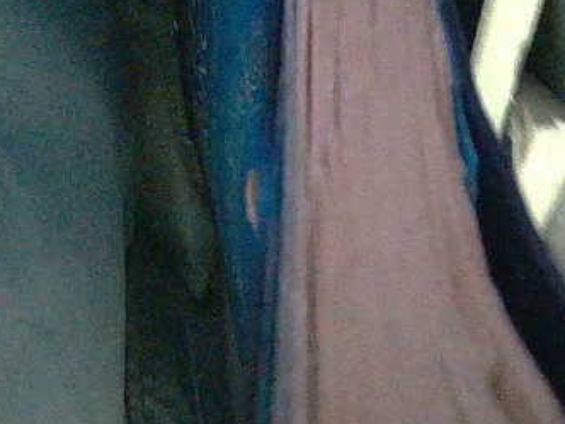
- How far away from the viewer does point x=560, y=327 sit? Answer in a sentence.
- By my estimate, point x=560, y=327 is 0.059m from the camera.
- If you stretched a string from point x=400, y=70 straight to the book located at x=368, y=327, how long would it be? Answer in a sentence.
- In the real scene, point x=400, y=70 and the book located at x=368, y=327 are separated by 0.029m, point to point.
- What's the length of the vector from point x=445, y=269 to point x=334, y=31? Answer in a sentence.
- The 3D distance between point x=445, y=269 and point x=334, y=31 comes to 0.030m.
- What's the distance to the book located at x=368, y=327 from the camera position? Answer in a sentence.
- The distance between the camera and the book located at x=368, y=327 comes out to 0.059m.
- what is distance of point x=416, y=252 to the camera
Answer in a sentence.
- From where the picture was taken, point x=416, y=252 is about 0.062m away.
